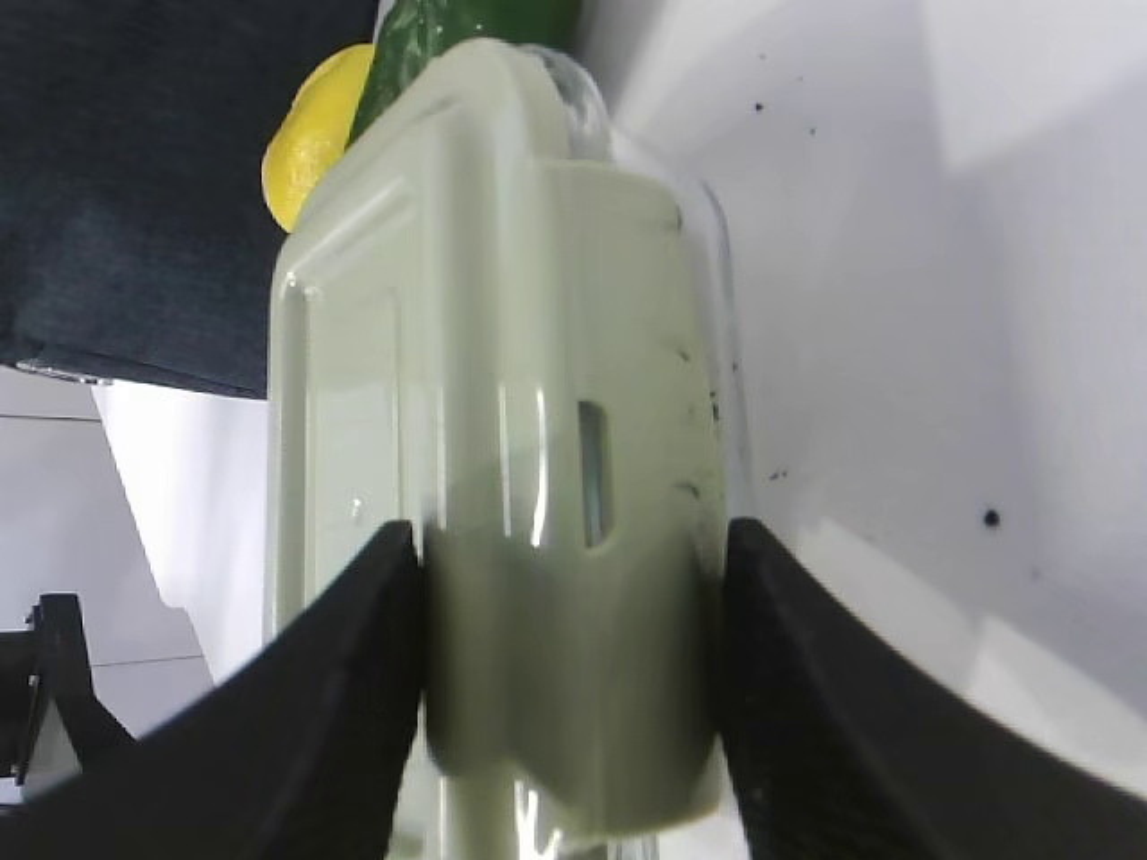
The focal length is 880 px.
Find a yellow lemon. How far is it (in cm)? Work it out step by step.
Pixel: (309, 142)
Endpoints: (270, 212), (363, 45)
Size in pixels = √((363 - 270)² + (212 - 45)²) = 191 px
Actual size ≈ 5.7 cm
Distance = focal length · actual size / size in pixels = 880 · 5.7 / 191 = 26.3 cm
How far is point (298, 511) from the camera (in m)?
0.166
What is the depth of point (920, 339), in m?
0.132
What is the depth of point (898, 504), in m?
0.133
